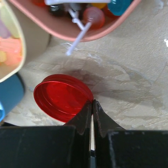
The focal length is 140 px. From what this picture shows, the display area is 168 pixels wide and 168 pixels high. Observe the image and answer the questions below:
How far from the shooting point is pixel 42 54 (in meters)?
0.16

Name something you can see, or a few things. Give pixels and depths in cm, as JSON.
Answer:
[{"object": "flat-lying red lid", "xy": [63, 101], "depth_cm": 16.0}]

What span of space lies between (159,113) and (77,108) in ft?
0.30

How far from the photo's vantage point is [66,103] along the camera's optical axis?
0.524 feet

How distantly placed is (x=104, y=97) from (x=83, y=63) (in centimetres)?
4.8

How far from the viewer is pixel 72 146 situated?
3.6cm

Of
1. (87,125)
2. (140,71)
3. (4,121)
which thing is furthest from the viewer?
(4,121)

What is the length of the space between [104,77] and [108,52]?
28 millimetres

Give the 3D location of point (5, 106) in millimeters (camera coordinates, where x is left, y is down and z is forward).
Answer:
(98, 29, 178)

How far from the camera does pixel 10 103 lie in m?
0.19

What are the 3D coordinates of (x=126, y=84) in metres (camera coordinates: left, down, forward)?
(-0.044, 0.000, 0.142)

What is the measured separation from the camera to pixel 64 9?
0.317 ft

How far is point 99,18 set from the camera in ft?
0.29

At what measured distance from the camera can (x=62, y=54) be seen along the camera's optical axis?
14.9cm

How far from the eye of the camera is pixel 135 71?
0.426 ft

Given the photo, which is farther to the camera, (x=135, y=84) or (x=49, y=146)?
(x=135, y=84)

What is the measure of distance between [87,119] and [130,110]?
8.3 cm

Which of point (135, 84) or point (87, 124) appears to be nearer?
point (87, 124)
